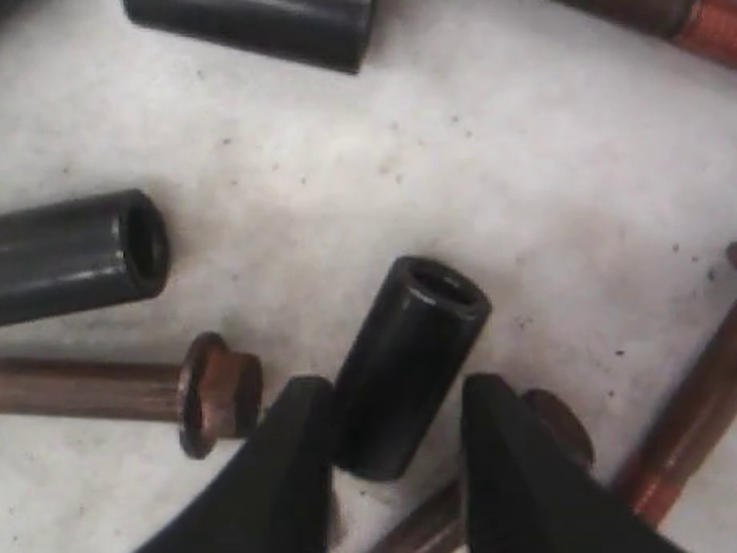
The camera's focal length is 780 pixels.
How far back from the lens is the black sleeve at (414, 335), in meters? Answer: 0.12
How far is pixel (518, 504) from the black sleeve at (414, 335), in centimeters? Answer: 4
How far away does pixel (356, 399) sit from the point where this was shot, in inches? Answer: 5
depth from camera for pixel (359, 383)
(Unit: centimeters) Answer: 13
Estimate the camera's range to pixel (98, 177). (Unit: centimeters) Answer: 13
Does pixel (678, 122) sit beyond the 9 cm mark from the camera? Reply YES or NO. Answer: YES
